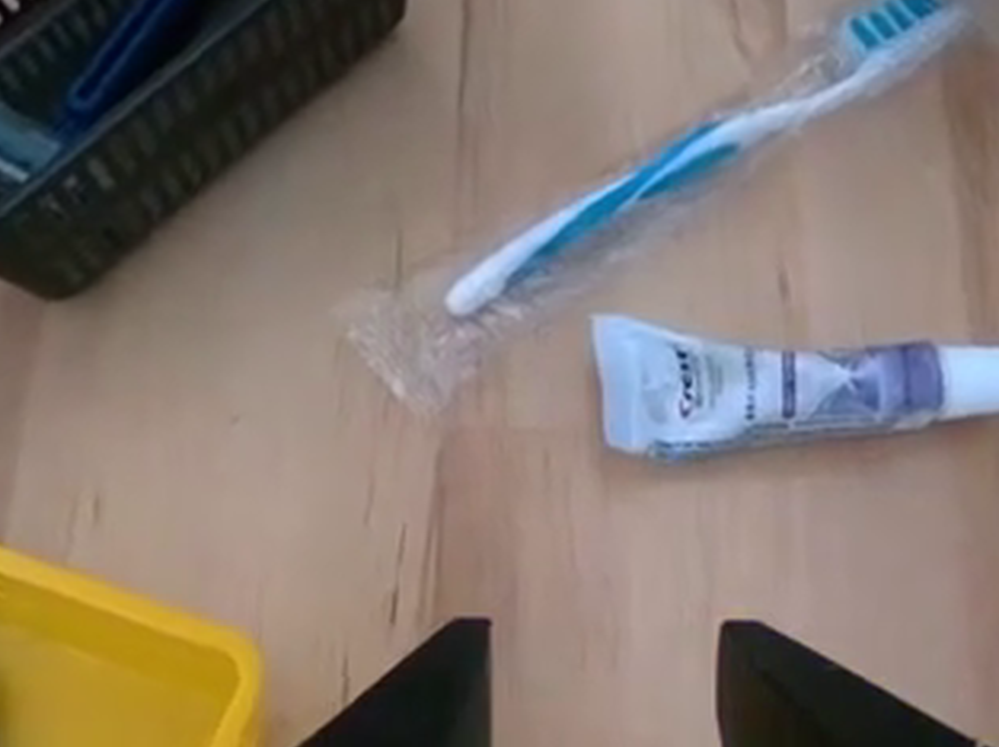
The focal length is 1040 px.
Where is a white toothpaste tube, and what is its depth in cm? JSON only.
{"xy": [703, 394], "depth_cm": 24.3}
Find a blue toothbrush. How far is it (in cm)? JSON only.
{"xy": [908, 23], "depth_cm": 27.4}
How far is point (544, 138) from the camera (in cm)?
28.4
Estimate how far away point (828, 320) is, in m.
0.261
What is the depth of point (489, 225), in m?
0.276
